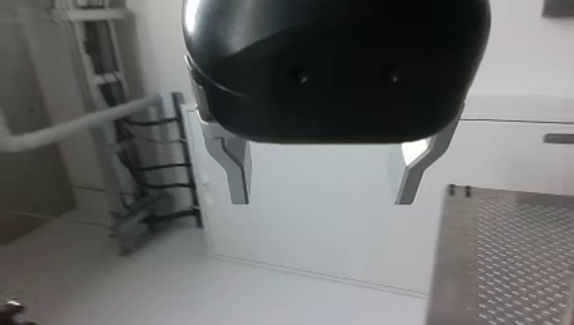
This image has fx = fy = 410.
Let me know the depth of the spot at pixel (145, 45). roughly 186.9 cm
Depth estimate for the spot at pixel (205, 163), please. roughly 169.7 cm
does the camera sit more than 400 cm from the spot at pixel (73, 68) no
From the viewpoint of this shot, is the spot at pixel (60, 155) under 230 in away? yes
